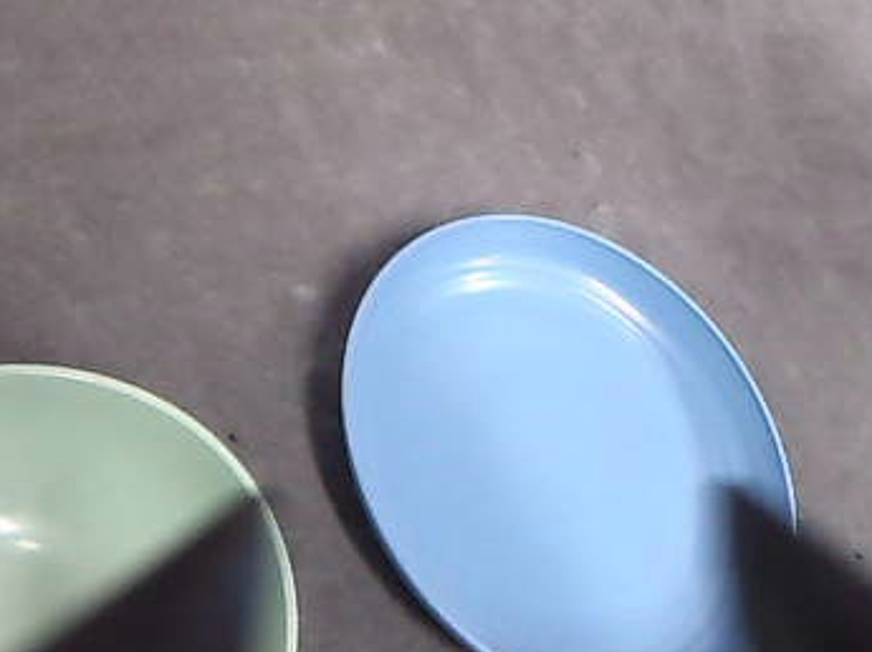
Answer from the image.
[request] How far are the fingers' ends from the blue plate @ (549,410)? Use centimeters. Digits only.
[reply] 34.1
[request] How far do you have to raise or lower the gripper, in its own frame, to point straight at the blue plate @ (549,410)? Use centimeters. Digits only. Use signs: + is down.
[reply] 15.4
